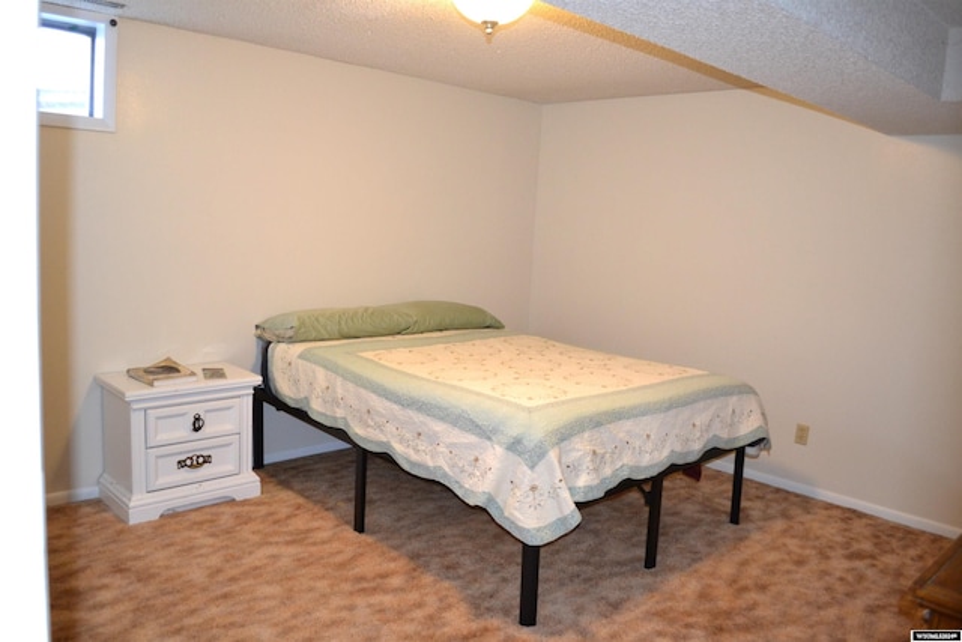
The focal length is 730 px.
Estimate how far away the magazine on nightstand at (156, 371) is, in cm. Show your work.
Endpoints: (127, 376), (192, 369)
True span ≈ 29.5 cm
Span in the image = √((192 - 127)² + (376 - 369)²) = 65 px
Depth = focal length · true span / span in the image = 730 · 29.5 / 65 = 331.3 cm
